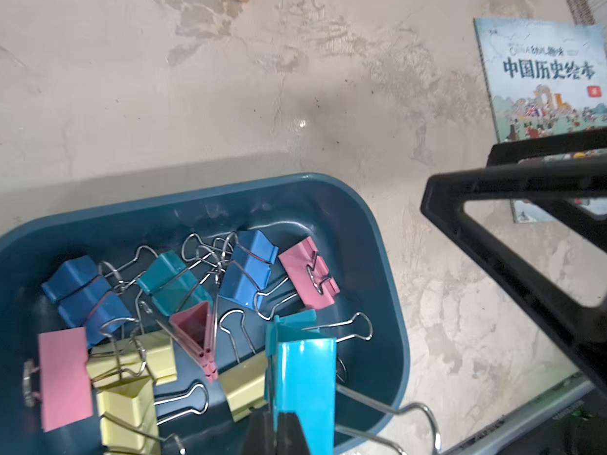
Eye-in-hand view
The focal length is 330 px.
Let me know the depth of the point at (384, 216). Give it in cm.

Depth: 31.2 cm.

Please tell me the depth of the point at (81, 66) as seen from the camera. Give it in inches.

Maybe 9.4 in.

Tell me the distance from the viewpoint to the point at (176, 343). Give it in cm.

Maybe 22.4 cm.

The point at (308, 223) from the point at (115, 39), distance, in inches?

Looks like 8.0 in.

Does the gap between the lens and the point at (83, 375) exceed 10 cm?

Yes

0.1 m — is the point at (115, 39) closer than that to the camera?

No

